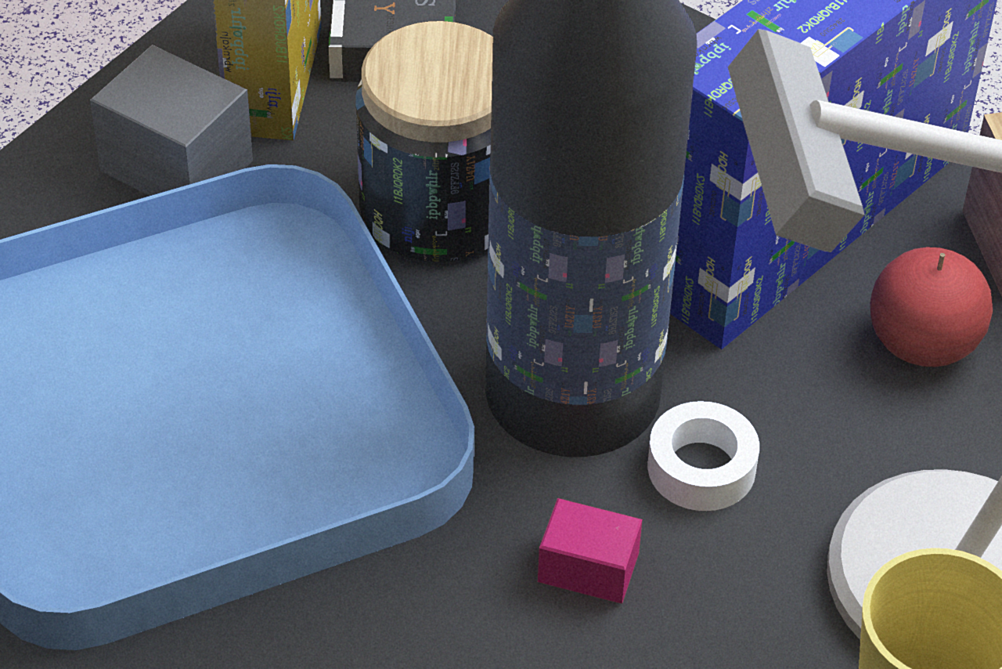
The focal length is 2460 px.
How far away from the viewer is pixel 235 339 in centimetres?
124.4

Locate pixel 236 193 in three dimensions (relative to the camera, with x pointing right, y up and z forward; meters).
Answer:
(-0.139, 0.074, 1.295)

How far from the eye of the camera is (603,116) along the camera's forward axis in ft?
3.382

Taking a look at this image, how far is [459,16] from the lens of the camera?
141.5 centimetres

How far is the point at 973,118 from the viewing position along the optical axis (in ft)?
7.834

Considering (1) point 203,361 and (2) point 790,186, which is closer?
(2) point 790,186

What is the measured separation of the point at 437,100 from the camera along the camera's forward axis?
1.220m

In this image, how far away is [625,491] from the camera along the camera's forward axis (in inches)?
46.76

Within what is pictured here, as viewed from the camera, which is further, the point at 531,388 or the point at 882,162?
the point at 882,162

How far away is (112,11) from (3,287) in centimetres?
124.9

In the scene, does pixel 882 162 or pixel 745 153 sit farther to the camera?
pixel 882 162

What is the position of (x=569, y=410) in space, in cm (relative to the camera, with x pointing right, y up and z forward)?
(3.3, -3.6, 117.5)

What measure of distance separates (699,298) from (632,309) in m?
0.114

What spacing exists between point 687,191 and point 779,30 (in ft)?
0.292

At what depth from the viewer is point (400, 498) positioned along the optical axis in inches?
46.40

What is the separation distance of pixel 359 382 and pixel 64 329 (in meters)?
0.154

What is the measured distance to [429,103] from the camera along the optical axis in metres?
1.219

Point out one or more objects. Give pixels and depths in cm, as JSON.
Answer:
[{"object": "block", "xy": [589, 551], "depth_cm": 112.8}, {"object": "box", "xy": [169, 121], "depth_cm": 127.5}]
